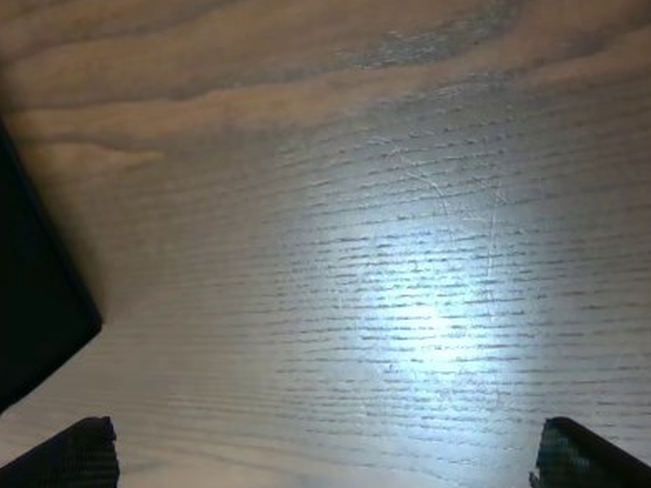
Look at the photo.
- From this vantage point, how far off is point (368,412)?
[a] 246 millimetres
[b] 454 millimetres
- [a]
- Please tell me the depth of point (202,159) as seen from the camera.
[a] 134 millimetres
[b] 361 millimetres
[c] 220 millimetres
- [c]
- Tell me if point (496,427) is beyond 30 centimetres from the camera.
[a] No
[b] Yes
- [a]
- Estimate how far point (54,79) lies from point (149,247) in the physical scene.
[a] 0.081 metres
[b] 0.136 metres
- [a]
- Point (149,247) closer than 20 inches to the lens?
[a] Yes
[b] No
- [a]
